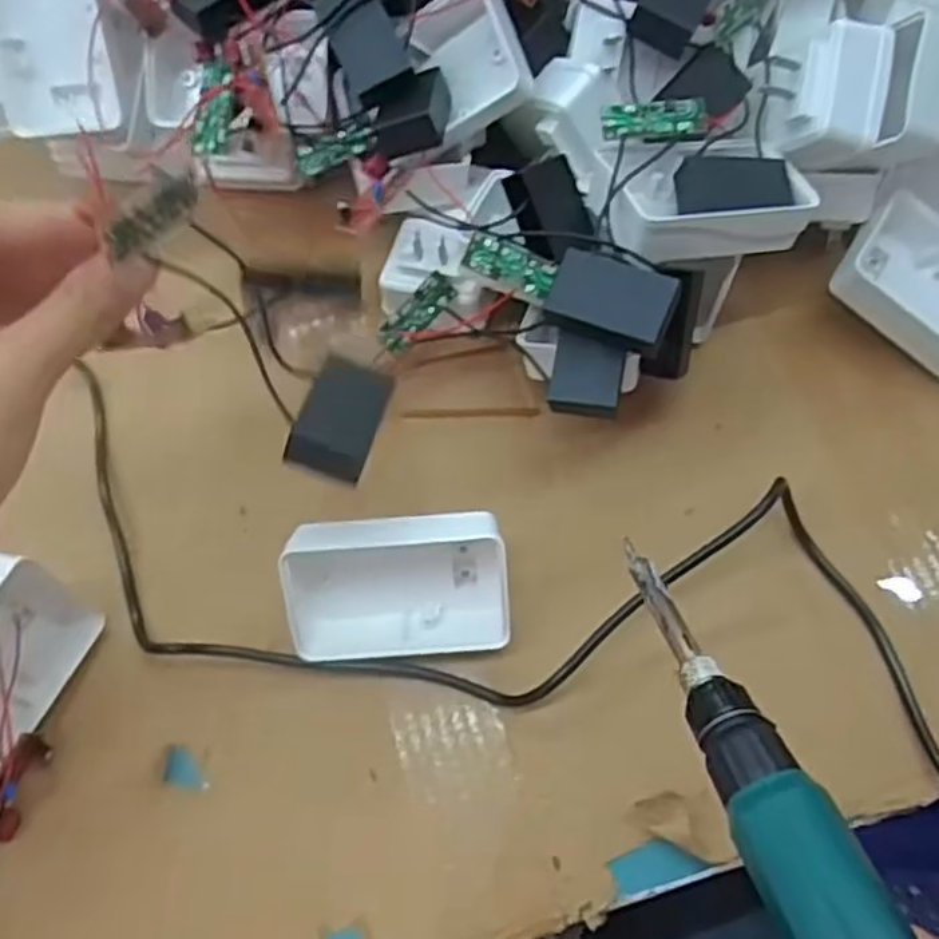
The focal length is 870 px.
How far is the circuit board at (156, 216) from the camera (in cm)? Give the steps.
Edge pixels: (109, 254), (195, 175)
True size ~ 3.6 cm
Size in pixels = sqrt((195 - 109)**2 + (254 - 175)**2) = 117 px
Distance = focal length * true size / size in pixels = 870 * 3.6 / 117 = 26.8 cm
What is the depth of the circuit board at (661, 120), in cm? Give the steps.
Edge pixels: (601, 124), (708, 119)
True size ~ 4.7 cm
Size in pixels = sqrt((708 - 601)**2 + (124 - 119)**2) = 107 px
Distance = focal length * true size / size in pixels = 870 * 4.7 / 107 = 38.2 cm
